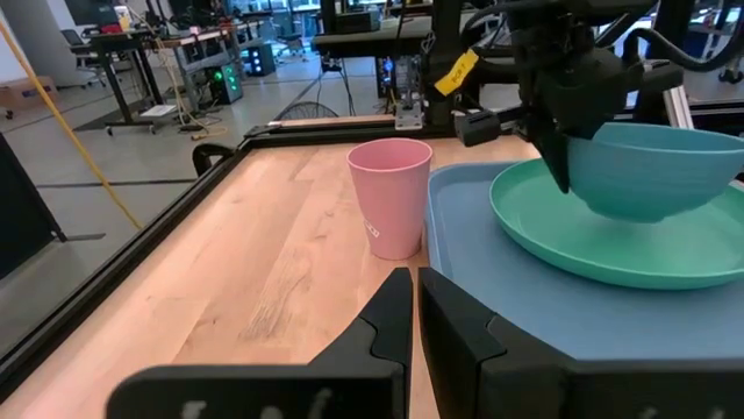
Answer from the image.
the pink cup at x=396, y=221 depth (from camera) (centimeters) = 37
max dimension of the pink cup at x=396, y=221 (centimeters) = 12
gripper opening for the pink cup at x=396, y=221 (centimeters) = 7
